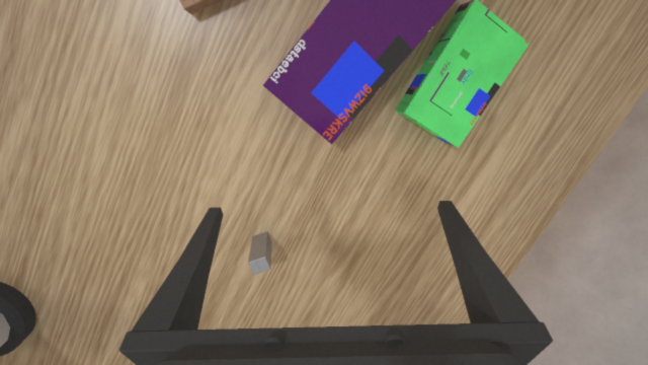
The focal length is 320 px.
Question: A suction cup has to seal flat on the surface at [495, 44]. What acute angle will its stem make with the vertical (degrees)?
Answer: 0

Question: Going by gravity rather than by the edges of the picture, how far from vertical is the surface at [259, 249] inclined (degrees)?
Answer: 0

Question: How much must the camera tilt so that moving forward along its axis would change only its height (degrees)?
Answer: 19

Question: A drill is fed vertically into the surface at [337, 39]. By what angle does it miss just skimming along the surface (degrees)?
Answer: 90

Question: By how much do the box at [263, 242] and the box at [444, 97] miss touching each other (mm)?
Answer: 195

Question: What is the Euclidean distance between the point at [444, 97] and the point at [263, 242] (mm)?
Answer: 239

